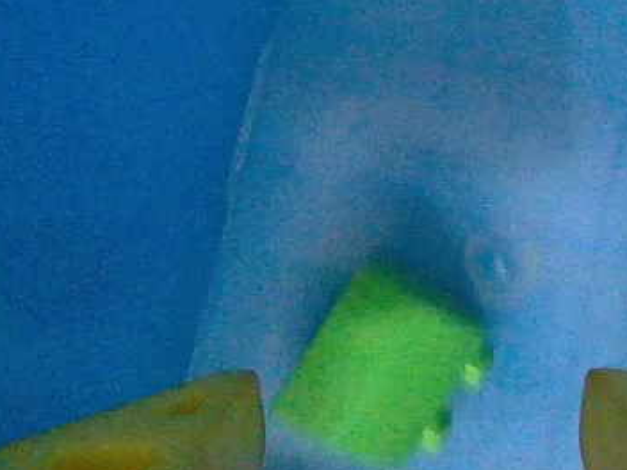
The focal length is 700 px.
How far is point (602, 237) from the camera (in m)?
0.155
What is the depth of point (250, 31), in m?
0.143
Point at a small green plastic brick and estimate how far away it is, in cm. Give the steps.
Location: (378, 378)
Opposite edges: (340, 451), (436, 299)
Size in the image = √((436 − 340)² + (451 − 299)²) = 180 px
Real size ≈ 3.2 cm
Distance from the camera = focal length × real size ÷ size in the image = 700 × 3.2 ÷ 180 = 12.4 cm
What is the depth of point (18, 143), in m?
0.074
